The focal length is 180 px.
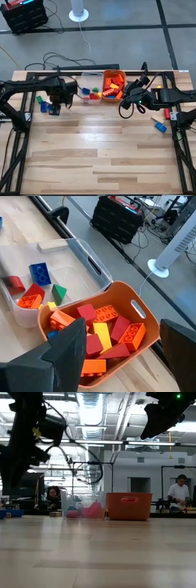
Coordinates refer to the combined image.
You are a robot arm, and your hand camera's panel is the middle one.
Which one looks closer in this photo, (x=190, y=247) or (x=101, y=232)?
(x=101, y=232)

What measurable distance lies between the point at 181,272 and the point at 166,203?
66.12 inches

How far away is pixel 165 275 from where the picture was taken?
2.278 meters

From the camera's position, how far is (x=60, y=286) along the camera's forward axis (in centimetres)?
42.0

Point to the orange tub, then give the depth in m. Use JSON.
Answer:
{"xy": [149, 334], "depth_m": 0.351}

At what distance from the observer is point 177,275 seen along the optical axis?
94.53 inches

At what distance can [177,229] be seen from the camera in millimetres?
3070

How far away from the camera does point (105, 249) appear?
2171 mm

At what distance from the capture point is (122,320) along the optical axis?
1.258 feet

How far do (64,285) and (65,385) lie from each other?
0.365 meters

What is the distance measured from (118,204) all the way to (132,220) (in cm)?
24.9

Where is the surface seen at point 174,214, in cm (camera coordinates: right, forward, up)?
(143.8, 325.7, 149.0)

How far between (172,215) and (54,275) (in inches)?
138.74

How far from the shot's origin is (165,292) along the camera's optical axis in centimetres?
210.1

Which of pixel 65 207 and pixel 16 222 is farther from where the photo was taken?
pixel 65 207

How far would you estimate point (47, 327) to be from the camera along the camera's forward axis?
0.322m

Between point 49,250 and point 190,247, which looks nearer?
point 49,250

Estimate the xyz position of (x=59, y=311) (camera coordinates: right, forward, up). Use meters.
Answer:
(-0.066, 0.315, -0.030)
